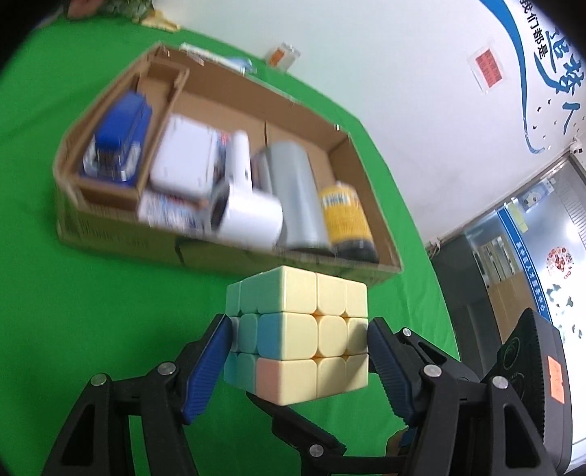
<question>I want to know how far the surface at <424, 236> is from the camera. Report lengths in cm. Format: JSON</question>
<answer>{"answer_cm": 217.2}</answer>
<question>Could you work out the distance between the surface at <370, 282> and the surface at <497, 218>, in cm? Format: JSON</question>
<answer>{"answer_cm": 242.4}</answer>
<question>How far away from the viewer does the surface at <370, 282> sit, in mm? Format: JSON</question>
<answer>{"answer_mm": 372}</answer>
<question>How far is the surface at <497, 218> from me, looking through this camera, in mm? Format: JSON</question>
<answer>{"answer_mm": 1853}</answer>
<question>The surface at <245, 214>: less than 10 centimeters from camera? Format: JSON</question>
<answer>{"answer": false}</answer>
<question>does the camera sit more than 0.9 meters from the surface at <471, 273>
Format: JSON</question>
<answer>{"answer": true}</answer>
